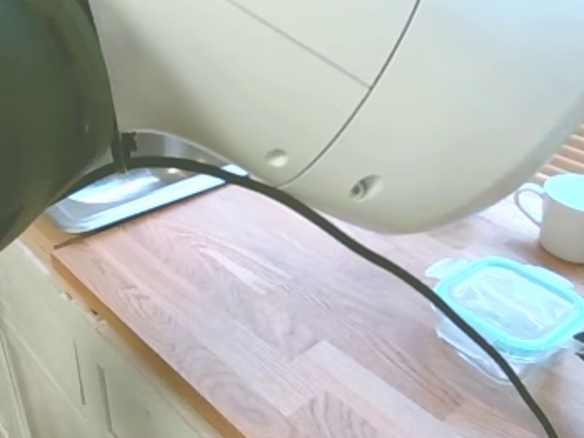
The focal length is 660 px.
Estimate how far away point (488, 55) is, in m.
0.188
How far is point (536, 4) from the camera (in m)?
0.207
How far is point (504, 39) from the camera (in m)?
0.192
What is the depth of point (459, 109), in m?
0.186
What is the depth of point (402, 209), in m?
0.199
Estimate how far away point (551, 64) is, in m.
0.202
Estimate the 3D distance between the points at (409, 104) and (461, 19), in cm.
2.8
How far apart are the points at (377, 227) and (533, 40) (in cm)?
7.3
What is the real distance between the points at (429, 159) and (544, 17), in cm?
6.4
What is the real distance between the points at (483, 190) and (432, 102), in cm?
3.5
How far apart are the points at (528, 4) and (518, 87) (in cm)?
3.1
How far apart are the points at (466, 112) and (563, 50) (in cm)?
4.7
